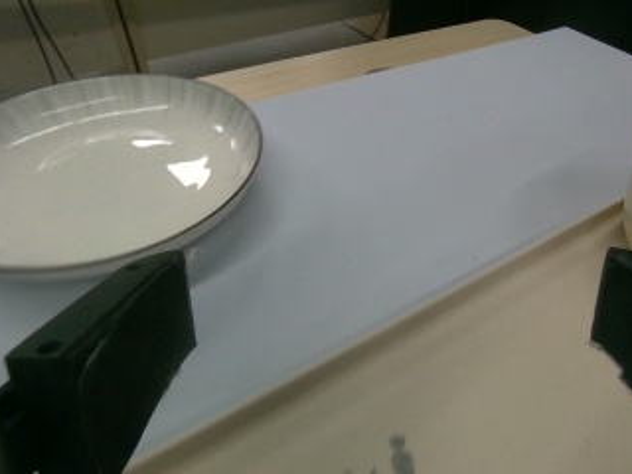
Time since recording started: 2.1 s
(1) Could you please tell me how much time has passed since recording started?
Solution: 2.1 seconds have passed since recording started.
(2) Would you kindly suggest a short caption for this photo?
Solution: Shiny dish beside a robot gripper
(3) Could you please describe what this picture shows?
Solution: A shiny, pale round dish with a dark rim sits on a white surface, with two dark gripper fingers in the foreground and a cream surface below.
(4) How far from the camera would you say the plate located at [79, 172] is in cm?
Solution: ~27.1 centimeters
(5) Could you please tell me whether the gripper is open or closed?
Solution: It is open
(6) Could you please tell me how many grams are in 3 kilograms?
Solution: There are 3,000 grams in 3 kilograms.
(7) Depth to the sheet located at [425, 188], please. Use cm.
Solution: ~27.2 centimeters
